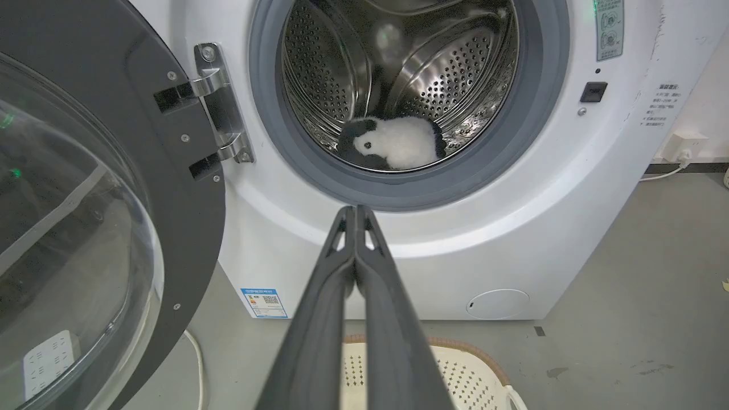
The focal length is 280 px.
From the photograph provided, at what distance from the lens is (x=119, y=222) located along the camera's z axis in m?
0.240

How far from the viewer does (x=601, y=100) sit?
295 mm

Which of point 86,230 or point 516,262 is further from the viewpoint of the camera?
point 516,262

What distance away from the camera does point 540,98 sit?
0.977 ft

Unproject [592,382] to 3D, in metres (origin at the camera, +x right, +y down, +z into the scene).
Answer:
(0.423, 0.338, 0.482)

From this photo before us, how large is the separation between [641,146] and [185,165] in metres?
0.500

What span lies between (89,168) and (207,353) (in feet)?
1.659

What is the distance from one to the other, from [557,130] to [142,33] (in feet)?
1.394

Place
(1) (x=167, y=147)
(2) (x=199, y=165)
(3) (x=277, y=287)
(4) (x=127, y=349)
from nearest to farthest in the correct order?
(4) (x=127, y=349), (1) (x=167, y=147), (2) (x=199, y=165), (3) (x=277, y=287)

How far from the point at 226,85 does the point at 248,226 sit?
0.664ft

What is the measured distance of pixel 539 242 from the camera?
16.10 inches

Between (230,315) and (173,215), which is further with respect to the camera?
(230,315)

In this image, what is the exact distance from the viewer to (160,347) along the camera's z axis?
30.8 centimetres

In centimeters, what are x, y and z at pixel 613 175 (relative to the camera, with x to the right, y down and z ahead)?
(31.1, -2.8, 32.9)

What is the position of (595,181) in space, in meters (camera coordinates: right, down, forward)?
(0.293, -0.021, 0.337)

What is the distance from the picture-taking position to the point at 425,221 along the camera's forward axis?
419 mm

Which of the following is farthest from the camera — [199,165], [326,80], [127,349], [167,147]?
[326,80]

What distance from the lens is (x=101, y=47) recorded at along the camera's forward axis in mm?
199

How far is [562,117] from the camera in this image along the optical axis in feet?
1.022

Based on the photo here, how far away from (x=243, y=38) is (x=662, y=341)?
89.2cm

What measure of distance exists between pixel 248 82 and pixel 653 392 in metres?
0.821

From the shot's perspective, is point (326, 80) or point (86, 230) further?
point (326, 80)

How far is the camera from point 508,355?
533 mm
